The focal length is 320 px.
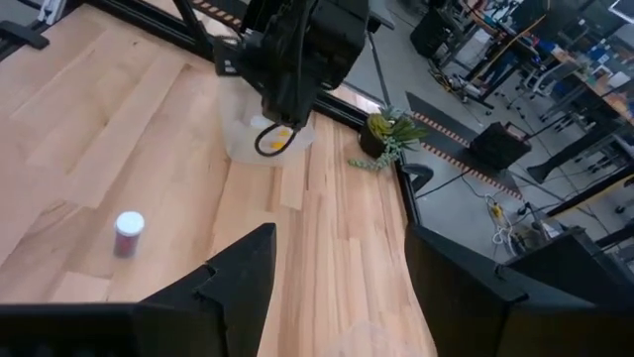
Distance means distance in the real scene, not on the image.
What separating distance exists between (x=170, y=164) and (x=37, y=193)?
158 mm

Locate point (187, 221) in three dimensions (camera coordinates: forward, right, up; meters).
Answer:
(0.433, -0.171, -0.055)

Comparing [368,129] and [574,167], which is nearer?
[368,129]

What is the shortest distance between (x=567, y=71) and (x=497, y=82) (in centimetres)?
121.3

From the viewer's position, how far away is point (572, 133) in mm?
4623

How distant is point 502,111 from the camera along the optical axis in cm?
492.1

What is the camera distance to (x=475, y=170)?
3182 millimetres

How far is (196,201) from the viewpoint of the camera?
45.8 centimetres

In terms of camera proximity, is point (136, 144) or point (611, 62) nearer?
point (136, 144)

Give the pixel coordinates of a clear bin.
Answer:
(260,139)

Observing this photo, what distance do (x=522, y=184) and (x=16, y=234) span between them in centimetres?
414.8

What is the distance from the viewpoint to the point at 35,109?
0.42m

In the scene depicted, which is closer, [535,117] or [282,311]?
[282,311]

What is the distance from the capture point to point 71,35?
1.733 ft

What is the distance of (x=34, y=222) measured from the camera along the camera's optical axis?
1.123ft

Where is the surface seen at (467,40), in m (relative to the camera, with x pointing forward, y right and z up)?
(4.492, 2.151, 1.977)

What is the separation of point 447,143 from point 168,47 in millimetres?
3069

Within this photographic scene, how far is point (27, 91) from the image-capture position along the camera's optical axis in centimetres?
42.9
